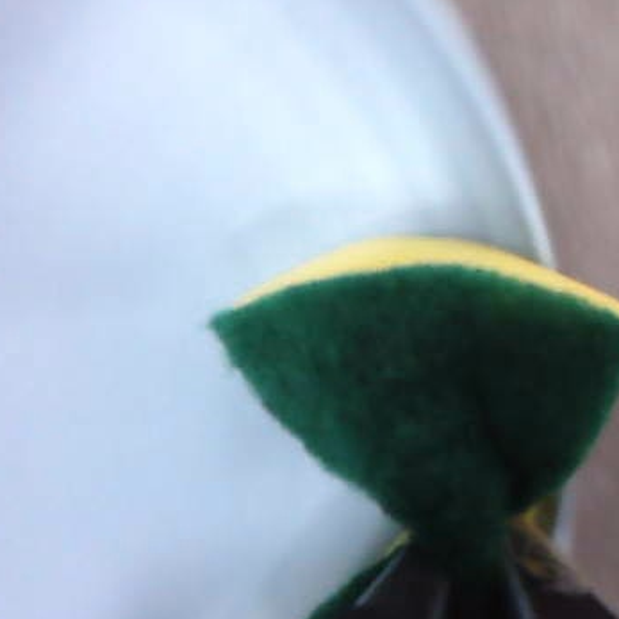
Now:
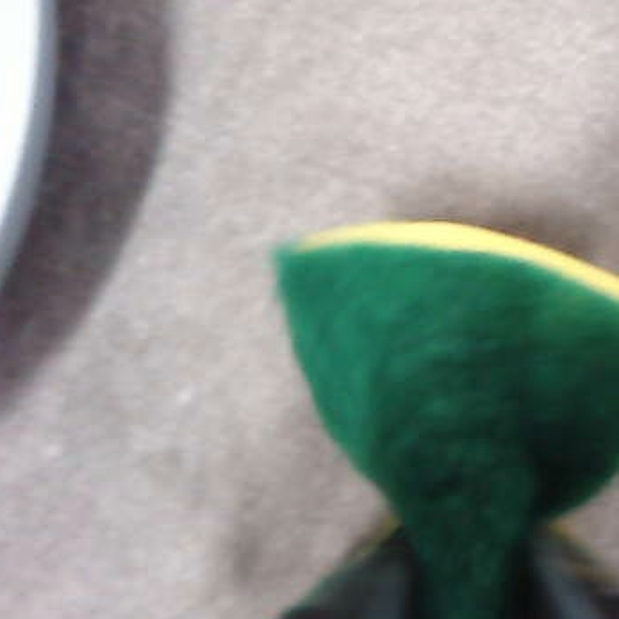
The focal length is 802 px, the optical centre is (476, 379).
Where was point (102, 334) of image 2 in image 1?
hidden
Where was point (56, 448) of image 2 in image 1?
hidden
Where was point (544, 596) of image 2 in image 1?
on the gripper
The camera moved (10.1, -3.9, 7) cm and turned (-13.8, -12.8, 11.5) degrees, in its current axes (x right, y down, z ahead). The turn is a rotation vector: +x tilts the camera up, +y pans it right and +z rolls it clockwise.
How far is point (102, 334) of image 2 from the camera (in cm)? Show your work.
Match in image 1: hidden, so can't triangulate
Estimated depth ≈ 15.5 cm
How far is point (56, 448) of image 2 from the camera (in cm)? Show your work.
Match in image 1: hidden, so can't triangulate
Estimated depth ≈ 15.4 cm
